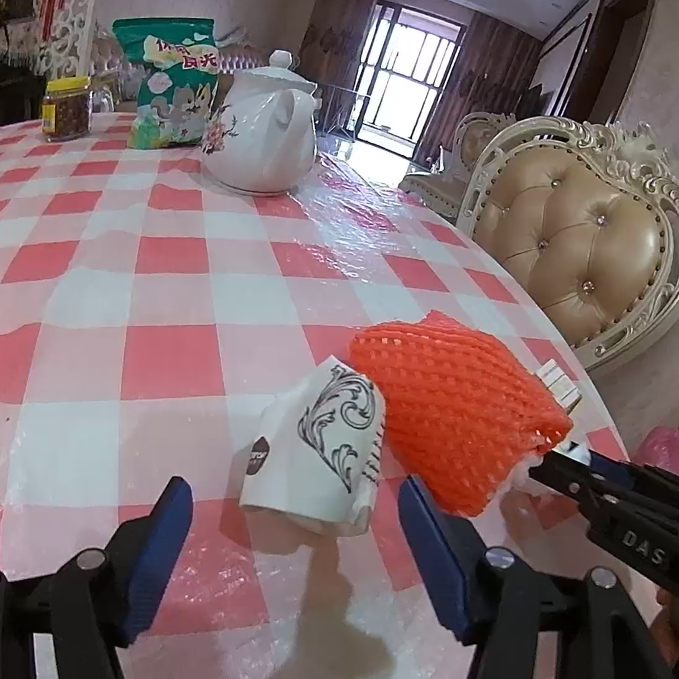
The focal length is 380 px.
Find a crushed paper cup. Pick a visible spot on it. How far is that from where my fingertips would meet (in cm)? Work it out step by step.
Where the fingertips would meet: at (296, 487), depth ≈ 13.1 cm
Crushed paper cup: at (317, 452), depth ≈ 12.3 cm
Forward = object depth - fingertip depth = 12.3 - 13.1 = -0.8 cm
Right of the fingertips ≈ 0.7 cm
Down from the fingertips ≈ -1.4 cm
Distance = √(forward² + right² + down²) = √((-0.8)² + 0.7² + (-1.4)²) = 1.8 cm
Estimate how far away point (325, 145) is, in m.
4.036
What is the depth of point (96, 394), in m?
0.180
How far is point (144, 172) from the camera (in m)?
0.385
